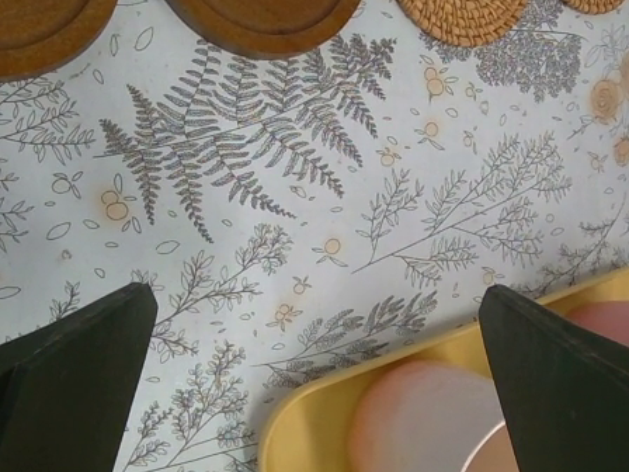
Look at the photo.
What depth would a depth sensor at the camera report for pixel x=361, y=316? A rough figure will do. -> Measured from the camera, pixel x=361, y=316 is 292 millimetres away.
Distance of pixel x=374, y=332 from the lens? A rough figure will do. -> The distance from the camera to pixel x=374, y=332 is 296 millimetres.
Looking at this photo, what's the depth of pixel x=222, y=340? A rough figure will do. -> The distance between the lens and pixel x=222, y=340 is 261 millimetres.
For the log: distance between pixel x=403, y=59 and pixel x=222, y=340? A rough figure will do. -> distance from pixel x=403, y=59 to pixel x=222, y=340 is roughly 174 millimetres
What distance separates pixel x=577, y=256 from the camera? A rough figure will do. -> The camera's distance to pixel x=577, y=256 comes out to 358 millimetres.
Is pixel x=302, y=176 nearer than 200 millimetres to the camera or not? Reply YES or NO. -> NO
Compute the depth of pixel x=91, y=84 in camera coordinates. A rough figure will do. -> From the lens, pixel x=91, y=84 is about 230 millimetres away.
